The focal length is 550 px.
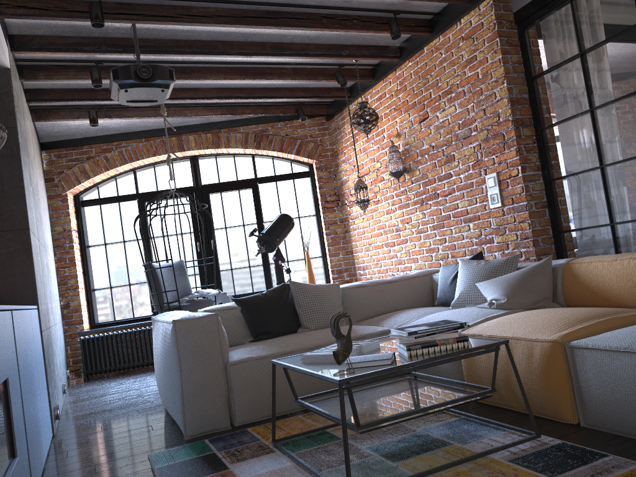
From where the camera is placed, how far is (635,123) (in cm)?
329

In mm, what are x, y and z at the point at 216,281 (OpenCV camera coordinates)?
(-1233, 473, 6687)

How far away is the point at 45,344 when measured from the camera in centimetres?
362

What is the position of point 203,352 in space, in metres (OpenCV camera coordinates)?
(-0.63, 0.60, 3.01)

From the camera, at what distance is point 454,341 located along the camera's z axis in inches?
85.1

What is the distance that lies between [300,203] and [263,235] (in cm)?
3918

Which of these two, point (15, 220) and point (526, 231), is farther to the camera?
point (526, 231)

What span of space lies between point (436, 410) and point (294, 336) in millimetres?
1569

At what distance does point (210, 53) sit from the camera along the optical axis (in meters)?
4.35

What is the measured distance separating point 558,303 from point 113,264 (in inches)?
1663

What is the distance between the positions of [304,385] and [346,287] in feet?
3.84

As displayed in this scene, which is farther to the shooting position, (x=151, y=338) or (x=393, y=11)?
(x=151, y=338)

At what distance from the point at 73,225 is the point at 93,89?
2033mm

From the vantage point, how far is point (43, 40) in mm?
3885

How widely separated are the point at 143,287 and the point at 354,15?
40852 mm

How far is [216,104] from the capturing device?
19.3 feet

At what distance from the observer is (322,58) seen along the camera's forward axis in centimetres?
476

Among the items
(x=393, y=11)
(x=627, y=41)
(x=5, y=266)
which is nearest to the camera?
(x=627, y=41)

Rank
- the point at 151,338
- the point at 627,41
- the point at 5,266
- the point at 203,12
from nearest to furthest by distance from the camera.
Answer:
1. the point at 627,41
2. the point at 5,266
3. the point at 203,12
4. the point at 151,338

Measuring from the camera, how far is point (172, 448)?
9.23 feet

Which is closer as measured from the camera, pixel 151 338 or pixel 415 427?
pixel 415 427

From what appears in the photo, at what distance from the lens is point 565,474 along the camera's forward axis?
181 cm

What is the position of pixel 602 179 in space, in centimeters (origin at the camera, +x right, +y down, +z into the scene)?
(182, -40, 353)
